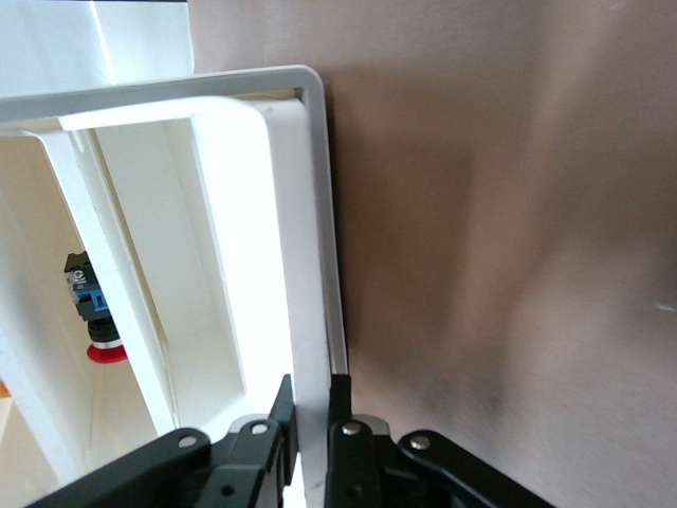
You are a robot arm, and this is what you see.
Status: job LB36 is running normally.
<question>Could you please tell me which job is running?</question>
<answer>Job LB36</answer>
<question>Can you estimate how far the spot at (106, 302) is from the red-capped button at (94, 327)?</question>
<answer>4.3 cm.</answer>
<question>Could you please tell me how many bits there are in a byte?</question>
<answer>Eight bits</answer>
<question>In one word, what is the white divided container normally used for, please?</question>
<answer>Storage</answer>
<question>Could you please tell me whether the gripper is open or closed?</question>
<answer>The gripper is slightly open.</answer>
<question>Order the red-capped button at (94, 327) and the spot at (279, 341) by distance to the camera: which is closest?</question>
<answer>The spot at (279, 341).</answer>
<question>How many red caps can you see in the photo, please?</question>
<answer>Just one</answer>
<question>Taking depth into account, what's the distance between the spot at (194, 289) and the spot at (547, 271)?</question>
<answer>44.7 cm.</answer>
